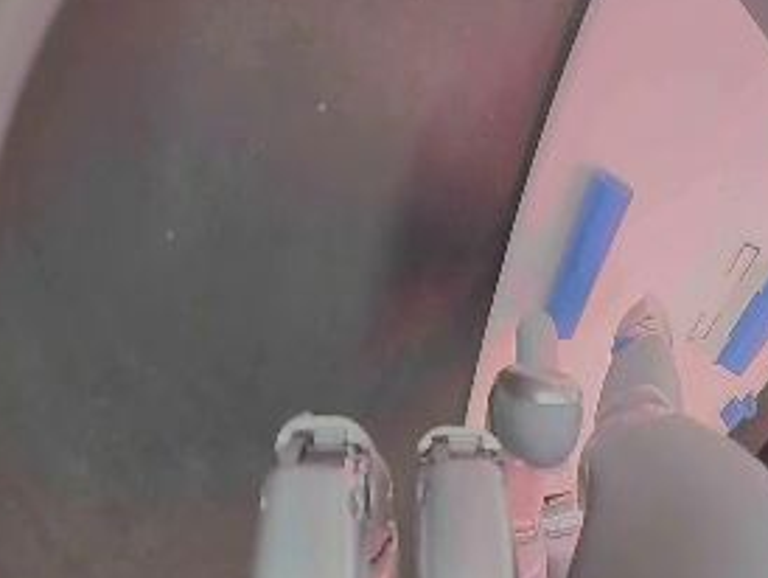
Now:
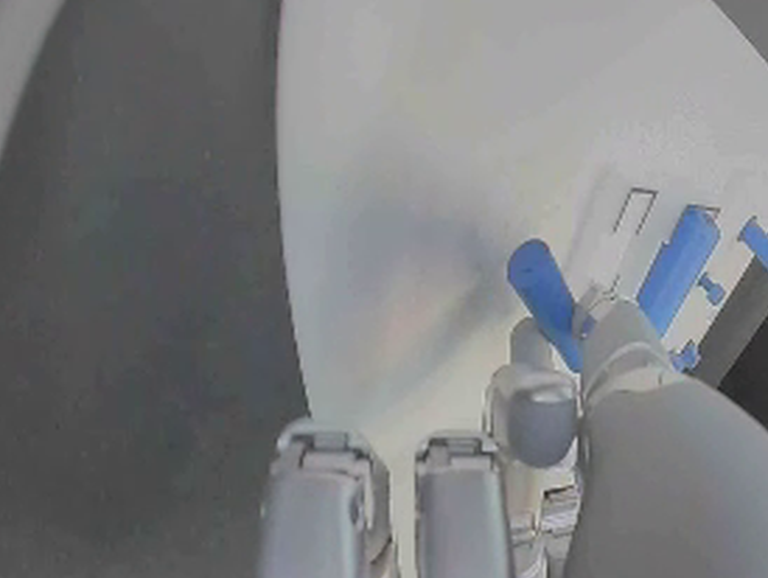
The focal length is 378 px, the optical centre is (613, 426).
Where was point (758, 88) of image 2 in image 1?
out of view
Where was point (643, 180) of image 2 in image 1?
[743, 236]
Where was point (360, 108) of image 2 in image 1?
[600, 126]
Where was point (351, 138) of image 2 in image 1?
[589, 146]
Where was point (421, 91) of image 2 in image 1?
[638, 130]
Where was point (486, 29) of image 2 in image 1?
[682, 101]
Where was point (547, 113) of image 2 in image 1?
[703, 170]
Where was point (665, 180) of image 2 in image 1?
[762, 240]
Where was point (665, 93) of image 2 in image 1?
out of view
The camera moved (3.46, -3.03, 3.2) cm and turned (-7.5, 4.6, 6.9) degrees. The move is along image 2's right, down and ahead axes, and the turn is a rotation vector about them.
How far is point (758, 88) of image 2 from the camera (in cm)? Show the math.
Match in image 1: out of view, so can't triangulate
Depth ≈ 16.1 cm
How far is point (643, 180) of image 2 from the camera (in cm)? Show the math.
Match in image 1: (743, 236)
Lens distortion: too large to triangulate
Depth ≈ 15.2 cm
